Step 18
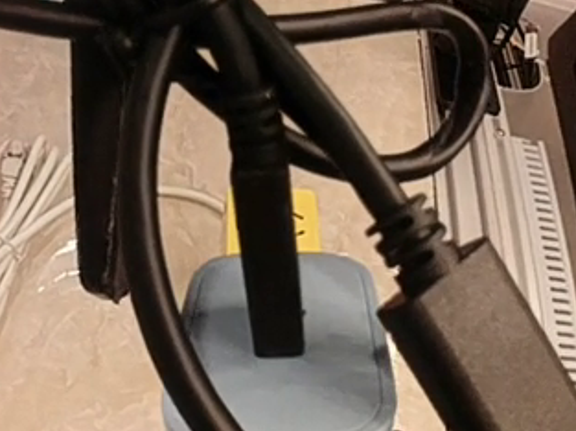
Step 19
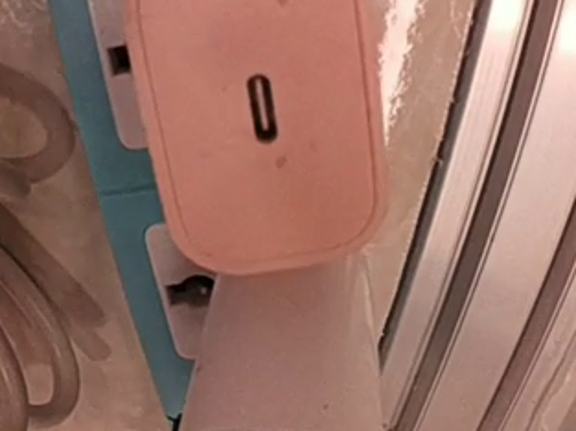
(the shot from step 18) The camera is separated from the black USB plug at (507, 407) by 6.7 cm.
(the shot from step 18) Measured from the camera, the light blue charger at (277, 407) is 6.8 cm away.
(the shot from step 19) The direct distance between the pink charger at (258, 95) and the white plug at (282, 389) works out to 3.7 cm.
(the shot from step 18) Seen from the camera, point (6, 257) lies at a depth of 42.8 cm.
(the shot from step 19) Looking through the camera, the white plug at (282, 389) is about 8.1 cm away.
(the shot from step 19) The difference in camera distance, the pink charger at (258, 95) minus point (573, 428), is -12.7 cm.
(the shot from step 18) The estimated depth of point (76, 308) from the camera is 44.8 cm.
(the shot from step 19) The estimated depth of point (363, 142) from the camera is 7.7 cm.
